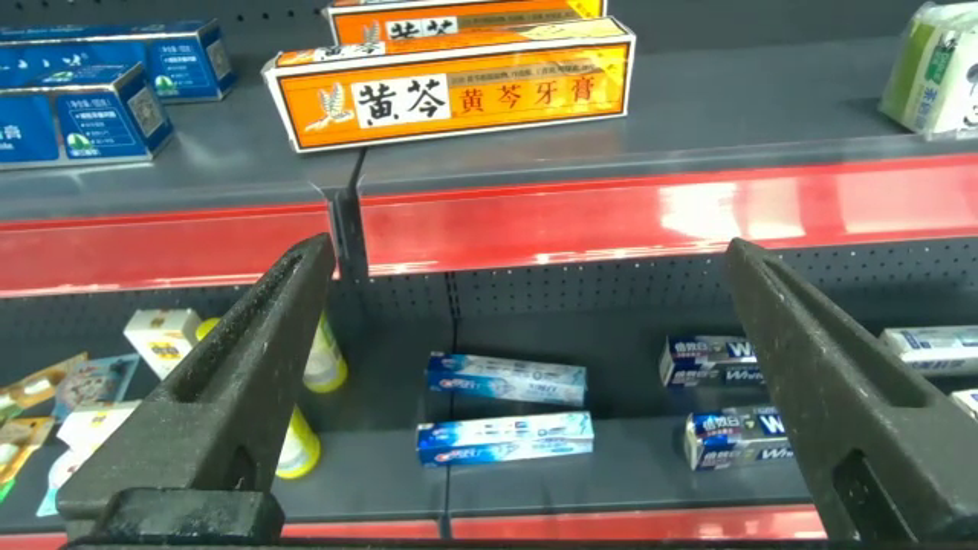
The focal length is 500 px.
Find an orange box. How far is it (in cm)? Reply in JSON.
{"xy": [364, 22], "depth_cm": 36.7}
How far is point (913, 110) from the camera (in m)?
0.253
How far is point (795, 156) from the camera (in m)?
0.246
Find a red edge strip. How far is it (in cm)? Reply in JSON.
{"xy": [877, 200], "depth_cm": 24.9}
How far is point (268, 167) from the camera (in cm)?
29.6
